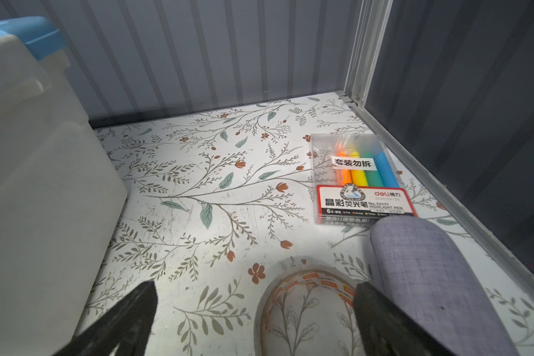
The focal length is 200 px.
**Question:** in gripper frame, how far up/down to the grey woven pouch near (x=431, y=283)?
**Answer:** Down: 0.036 meters.

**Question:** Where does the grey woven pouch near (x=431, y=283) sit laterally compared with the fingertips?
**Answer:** Right: 0.122 meters.

